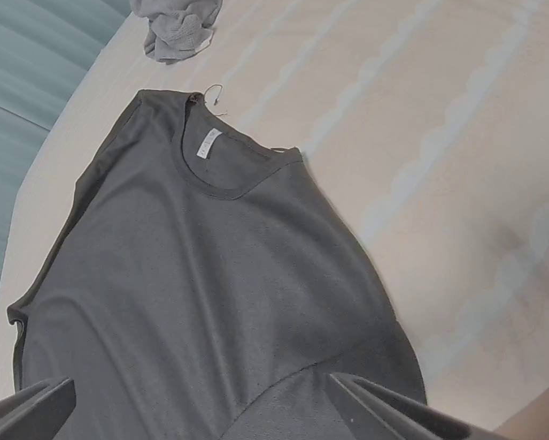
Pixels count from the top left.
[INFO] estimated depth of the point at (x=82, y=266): 32.3 cm
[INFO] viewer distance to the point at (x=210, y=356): 17.6 cm
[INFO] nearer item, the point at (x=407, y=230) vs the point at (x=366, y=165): the point at (x=407, y=230)
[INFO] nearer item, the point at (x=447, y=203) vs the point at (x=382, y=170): the point at (x=447, y=203)
